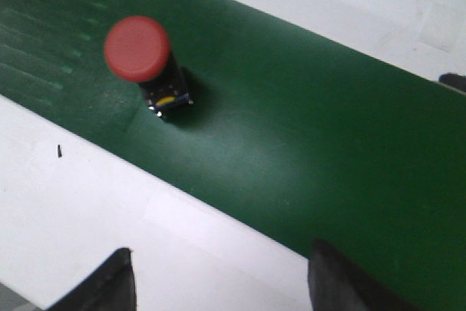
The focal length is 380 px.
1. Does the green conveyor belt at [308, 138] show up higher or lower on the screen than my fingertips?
The green conveyor belt at [308, 138] is higher in the picture.
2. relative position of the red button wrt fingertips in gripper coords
1.9 in left, 2.4 in up and 4.7 in forward, relative to the hand.
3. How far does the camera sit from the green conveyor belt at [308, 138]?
Somewhere near 10.6 in.
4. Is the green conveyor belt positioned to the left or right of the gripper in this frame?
I'm going with right.
